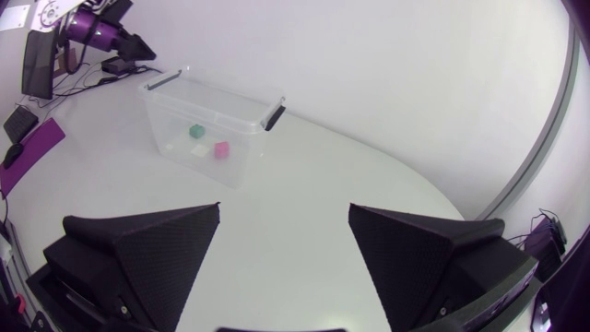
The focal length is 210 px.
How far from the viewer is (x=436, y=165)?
0.658 metres

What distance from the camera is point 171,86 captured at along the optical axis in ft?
1.422

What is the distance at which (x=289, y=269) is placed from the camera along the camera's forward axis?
32.0 cm

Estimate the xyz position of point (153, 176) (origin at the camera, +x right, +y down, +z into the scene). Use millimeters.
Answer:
(-293, 47, 394)

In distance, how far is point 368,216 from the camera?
0.275ft

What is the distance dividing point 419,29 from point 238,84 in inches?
21.72

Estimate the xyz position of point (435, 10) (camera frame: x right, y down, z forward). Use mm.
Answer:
(443, -431, 389)

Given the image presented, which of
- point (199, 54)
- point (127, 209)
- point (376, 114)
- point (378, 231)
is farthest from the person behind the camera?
point (199, 54)

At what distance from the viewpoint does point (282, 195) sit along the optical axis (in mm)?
448

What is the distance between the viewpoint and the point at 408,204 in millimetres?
512

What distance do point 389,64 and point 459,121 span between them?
0.328 m

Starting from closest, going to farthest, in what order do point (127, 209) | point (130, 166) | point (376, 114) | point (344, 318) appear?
1. point (344, 318)
2. point (127, 209)
3. point (130, 166)
4. point (376, 114)

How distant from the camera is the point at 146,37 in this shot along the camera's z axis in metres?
0.751

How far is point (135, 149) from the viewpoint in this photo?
0.434 m

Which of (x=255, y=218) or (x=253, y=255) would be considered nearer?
(x=253, y=255)

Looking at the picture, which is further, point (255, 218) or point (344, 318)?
point (255, 218)

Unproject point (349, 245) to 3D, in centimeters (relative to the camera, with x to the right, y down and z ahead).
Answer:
(12.7, 18.1, 38.1)

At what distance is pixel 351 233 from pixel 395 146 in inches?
16.84

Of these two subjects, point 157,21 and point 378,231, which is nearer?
point 378,231

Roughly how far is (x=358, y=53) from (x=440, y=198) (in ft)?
1.809

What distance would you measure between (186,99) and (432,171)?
0.881m

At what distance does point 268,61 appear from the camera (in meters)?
0.671

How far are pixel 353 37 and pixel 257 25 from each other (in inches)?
12.52
